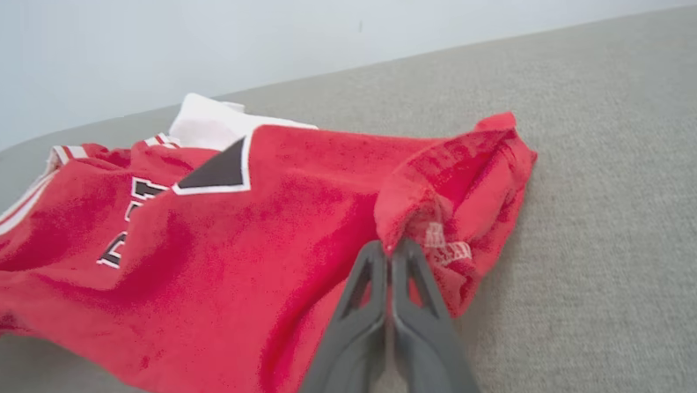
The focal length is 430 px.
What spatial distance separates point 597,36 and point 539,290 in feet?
0.92

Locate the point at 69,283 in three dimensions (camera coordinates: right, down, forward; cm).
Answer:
(-13.1, 4.1, 21.7)

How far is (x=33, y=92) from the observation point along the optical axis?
82.4cm

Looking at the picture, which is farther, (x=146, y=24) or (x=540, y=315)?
(x=146, y=24)

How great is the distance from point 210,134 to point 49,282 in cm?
16.0

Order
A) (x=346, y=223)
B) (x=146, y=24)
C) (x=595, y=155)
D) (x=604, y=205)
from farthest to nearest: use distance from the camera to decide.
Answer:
(x=146, y=24) → (x=595, y=155) → (x=604, y=205) → (x=346, y=223)

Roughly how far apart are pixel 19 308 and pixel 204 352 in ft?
0.32

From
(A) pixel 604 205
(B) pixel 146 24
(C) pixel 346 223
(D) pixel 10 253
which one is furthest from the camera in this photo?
(B) pixel 146 24

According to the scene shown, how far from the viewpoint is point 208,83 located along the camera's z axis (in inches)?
28.53

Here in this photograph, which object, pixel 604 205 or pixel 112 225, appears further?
pixel 112 225

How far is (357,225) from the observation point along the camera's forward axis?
173 mm

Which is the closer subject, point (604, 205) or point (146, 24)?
point (604, 205)

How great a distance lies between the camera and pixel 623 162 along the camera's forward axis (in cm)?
22.2

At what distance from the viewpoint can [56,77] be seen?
79.0 cm

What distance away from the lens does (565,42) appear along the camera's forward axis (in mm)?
361

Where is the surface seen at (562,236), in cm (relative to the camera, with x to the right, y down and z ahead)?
(10.4, 2.0, 19.9)

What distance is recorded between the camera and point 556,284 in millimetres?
182

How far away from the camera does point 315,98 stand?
0.41m

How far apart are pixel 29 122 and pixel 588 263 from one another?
1.00 m

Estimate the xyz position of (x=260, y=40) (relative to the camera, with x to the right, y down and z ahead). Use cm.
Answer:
(-12.7, -22.9, 65.6)

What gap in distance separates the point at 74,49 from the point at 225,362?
75.2 cm

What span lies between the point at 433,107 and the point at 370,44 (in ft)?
1.08

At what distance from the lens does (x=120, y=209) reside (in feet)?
0.96
